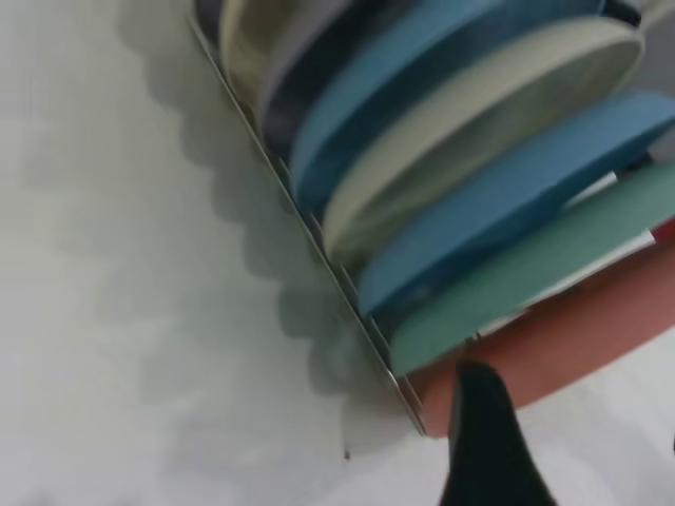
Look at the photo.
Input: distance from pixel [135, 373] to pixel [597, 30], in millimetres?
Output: Roughly 265 mm
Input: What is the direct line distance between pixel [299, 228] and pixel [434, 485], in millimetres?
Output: Roughly 178 mm
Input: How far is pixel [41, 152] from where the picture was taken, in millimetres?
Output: Roughly 320 mm
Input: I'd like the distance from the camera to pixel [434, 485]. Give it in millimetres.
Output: Roughly 394 mm
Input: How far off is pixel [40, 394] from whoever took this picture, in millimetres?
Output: Roughly 280 mm
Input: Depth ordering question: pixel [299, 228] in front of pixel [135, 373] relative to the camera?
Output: No
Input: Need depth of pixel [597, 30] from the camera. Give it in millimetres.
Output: Roughly 293 mm
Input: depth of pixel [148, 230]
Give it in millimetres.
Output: Roughly 339 mm
